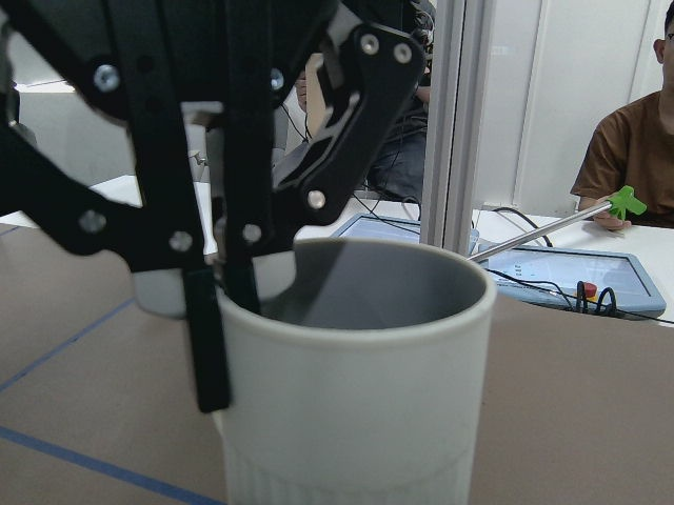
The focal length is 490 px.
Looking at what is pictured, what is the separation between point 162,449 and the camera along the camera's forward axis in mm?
424

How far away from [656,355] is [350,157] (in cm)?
55.5

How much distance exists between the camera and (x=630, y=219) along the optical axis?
4.639 ft

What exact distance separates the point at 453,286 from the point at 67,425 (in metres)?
0.429

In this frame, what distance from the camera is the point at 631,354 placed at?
546 mm

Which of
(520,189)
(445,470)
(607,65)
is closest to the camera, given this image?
(445,470)

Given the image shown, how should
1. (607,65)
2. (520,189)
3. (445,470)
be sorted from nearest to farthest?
(445,470)
(607,65)
(520,189)

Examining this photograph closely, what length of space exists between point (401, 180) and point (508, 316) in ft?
3.210

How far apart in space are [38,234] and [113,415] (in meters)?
0.575

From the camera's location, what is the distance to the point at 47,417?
0.460 m

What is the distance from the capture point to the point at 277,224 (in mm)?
138

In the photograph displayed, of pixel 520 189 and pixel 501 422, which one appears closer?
pixel 501 422

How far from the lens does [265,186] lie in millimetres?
130

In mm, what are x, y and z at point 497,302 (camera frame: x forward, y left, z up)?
(653, -214, -69)

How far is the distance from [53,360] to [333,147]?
21.09 inches

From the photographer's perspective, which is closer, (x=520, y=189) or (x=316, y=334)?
(x=316, y=334)

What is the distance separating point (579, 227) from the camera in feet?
3.894

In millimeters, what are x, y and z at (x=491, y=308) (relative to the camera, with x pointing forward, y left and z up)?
(135, -42, -16)

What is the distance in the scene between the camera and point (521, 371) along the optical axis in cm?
51.9

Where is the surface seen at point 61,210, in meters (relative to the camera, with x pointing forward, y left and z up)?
(0.110, 0.063, 0.009)

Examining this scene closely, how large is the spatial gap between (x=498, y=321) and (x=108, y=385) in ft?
1.489

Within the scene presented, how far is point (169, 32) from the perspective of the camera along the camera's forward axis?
11.5 cm

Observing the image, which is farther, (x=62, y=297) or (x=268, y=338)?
(x=62, y=297)
